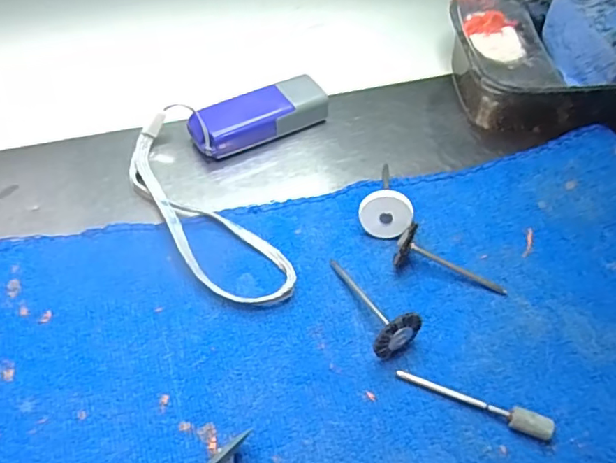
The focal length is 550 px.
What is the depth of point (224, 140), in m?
0.215
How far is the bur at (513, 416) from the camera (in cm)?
17.4
